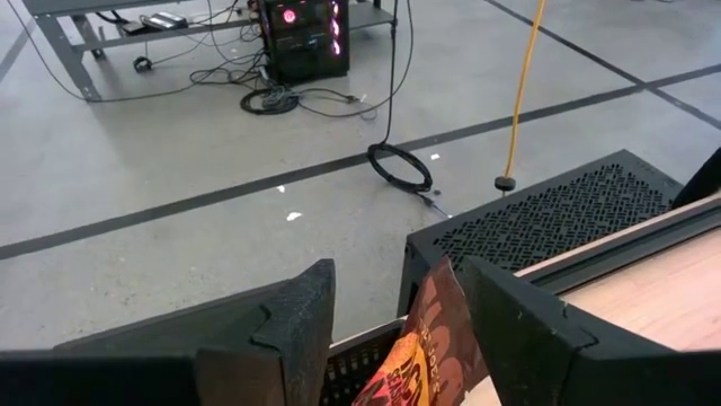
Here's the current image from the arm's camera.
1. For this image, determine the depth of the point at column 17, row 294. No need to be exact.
121 cm.
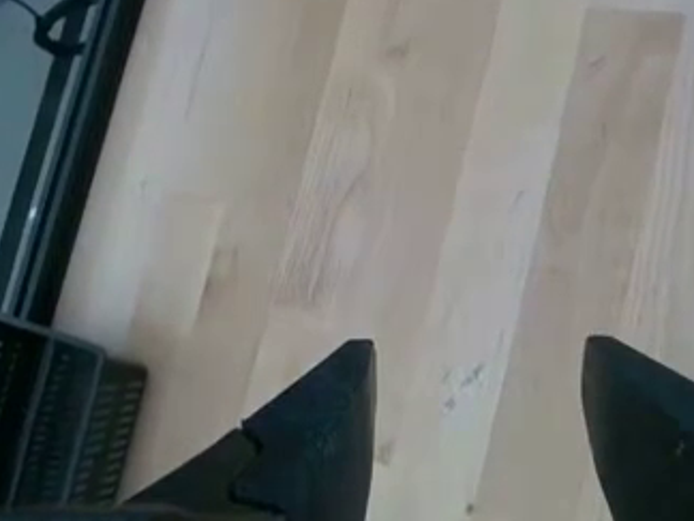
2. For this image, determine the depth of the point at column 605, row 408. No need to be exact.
9 cm.
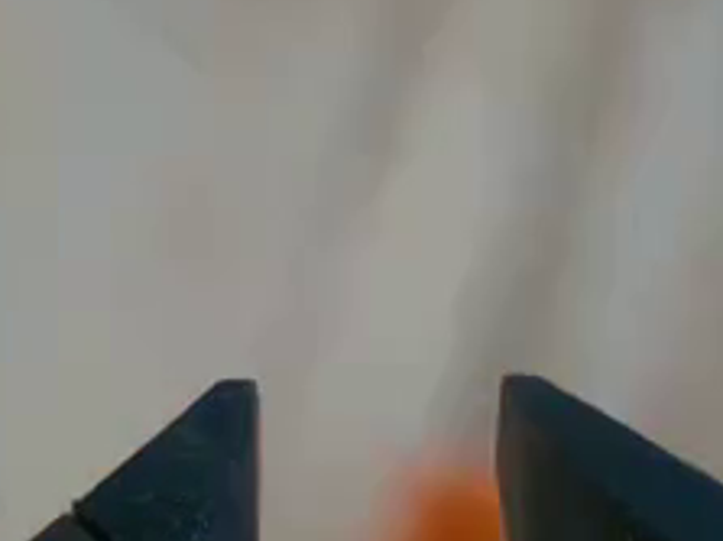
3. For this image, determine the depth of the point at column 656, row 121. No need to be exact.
29 cm.
